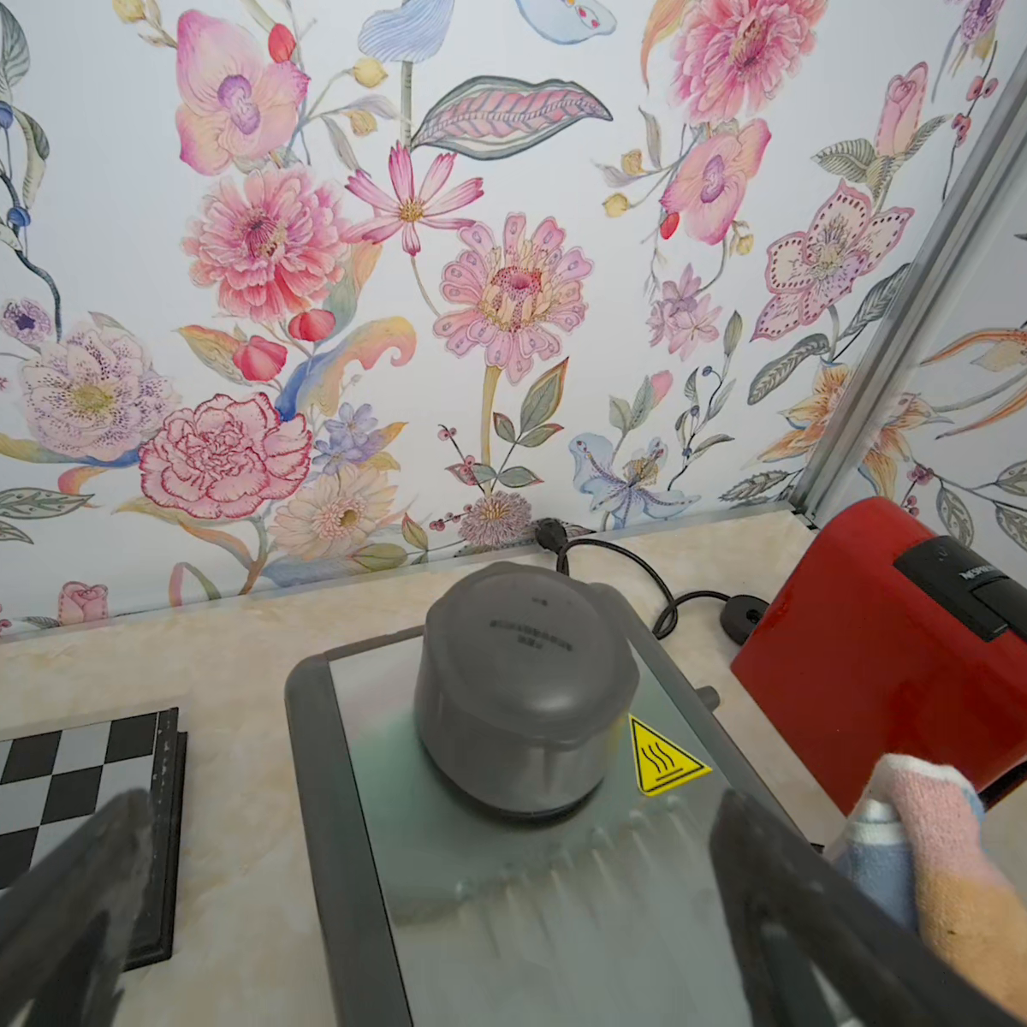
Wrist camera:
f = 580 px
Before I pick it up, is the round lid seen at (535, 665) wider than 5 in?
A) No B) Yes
A
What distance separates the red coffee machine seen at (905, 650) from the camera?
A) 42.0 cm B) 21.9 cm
A
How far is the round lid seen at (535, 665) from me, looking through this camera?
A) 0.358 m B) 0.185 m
B
